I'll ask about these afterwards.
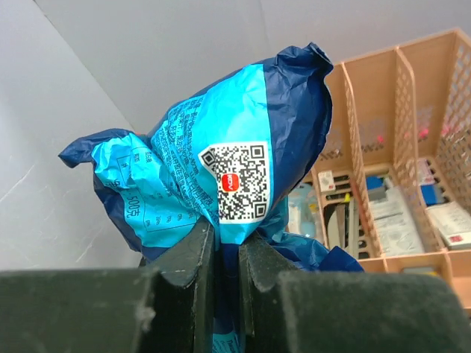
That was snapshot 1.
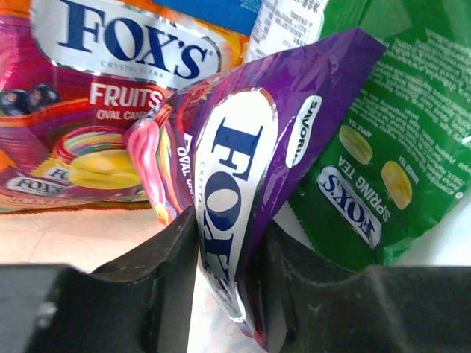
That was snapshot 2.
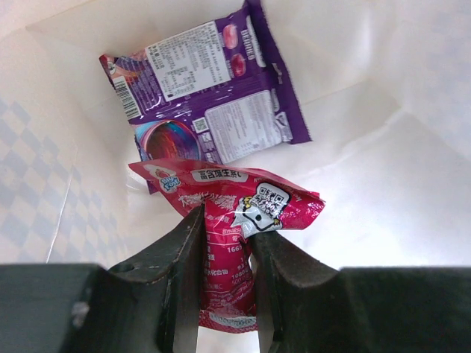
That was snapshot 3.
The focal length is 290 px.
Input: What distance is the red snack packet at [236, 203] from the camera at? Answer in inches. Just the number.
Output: 4.4
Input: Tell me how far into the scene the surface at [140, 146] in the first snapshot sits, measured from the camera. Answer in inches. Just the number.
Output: 4.8
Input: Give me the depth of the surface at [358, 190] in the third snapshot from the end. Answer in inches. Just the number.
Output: 23.7
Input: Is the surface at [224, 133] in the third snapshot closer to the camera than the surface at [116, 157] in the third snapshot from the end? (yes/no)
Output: No
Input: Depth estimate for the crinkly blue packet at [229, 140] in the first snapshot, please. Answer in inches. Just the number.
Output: 4.0
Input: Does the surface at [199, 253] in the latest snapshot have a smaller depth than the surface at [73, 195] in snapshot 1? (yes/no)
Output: Yes
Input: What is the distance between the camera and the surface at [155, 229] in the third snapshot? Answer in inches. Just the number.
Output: 11.6
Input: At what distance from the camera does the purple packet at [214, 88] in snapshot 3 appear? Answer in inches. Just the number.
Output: 10.3
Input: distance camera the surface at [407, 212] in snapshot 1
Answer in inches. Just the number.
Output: 20.9
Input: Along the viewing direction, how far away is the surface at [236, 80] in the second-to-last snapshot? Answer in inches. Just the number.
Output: 4.2
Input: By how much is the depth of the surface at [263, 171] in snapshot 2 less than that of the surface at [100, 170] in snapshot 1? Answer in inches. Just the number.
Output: 1.1
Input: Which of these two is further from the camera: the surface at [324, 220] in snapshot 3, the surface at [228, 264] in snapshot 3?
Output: surface at [324, 220] in snapshot 3
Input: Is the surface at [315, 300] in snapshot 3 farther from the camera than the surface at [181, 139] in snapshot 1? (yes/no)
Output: No
